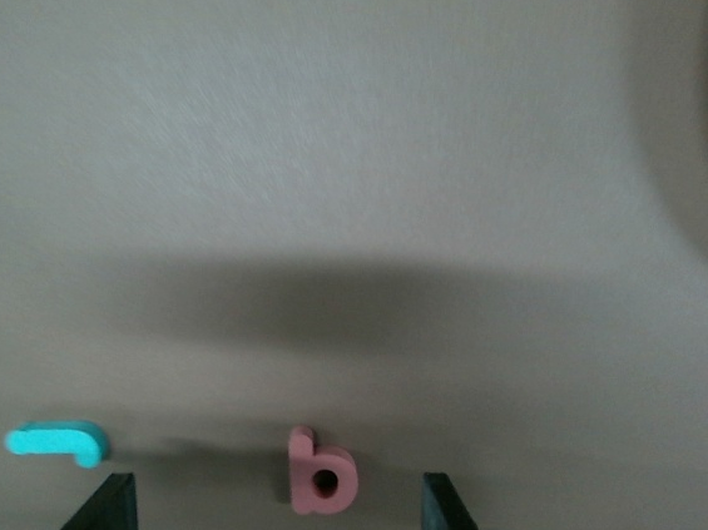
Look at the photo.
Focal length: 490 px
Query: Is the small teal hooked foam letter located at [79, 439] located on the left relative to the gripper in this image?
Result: yes
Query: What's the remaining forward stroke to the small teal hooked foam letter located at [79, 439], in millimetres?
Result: Roughly 12 mm.
